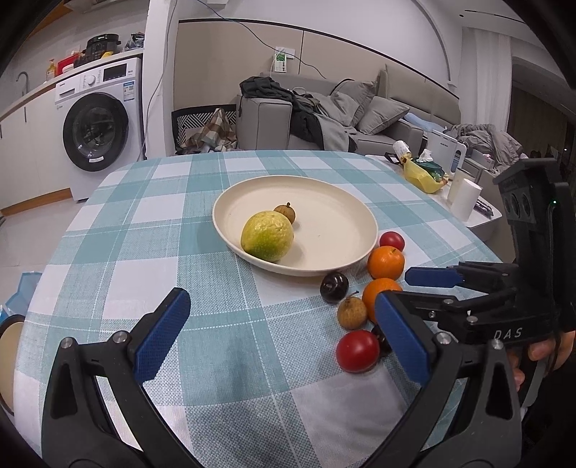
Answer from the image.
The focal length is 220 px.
Query: Which of the lemon or the red tomato at pixel (x=359, y=348) would a ball rolled straight from the camera at constant speed take longer to hit, if aimed at each in turn?
Result: the lemon
Query: If you spun the picture half a turn, which of the red tomato at pixel (x=359, y=348) or the lemon would sit lower in the frame?
Result: the lemon
Query: Counting the lemon and the red tomato at pixel (x=359, y=348), how many lie further right in the image than the red tomato at pixel (x=359, y=348): none or one?
Result: none
Query: If the lemon is nudged a bit to the right in the camera view, does the horizontal gap between it and the red tomato at pixel (x=359, y=348) shrink?
Result: yes
Query: Suppose a depth sensor's output is colored so far things are bright and near things are dark. Which of the lemon or the red tomato at pixel (x=359, y=348) shows up darker?
Result: the red tomato
